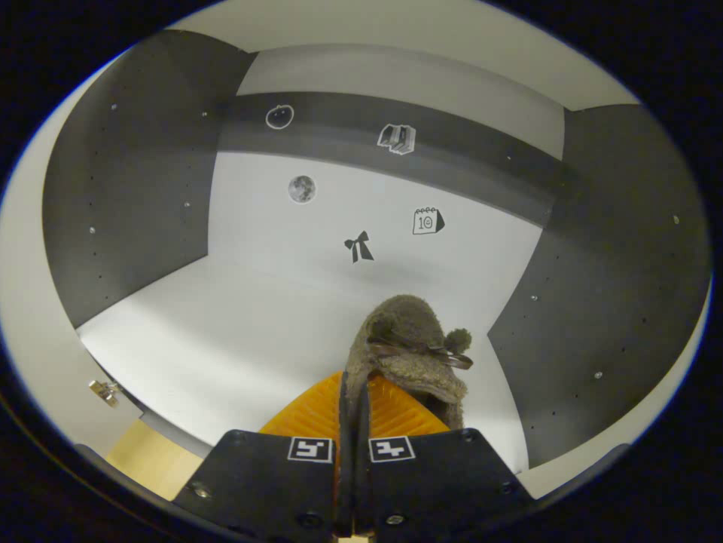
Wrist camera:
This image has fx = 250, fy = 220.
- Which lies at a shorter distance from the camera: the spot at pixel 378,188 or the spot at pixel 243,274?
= spot at pixel 378,188
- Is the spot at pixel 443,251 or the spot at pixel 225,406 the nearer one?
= spot at pixel 225,406
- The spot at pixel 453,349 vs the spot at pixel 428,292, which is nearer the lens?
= spot at pixel 453,349
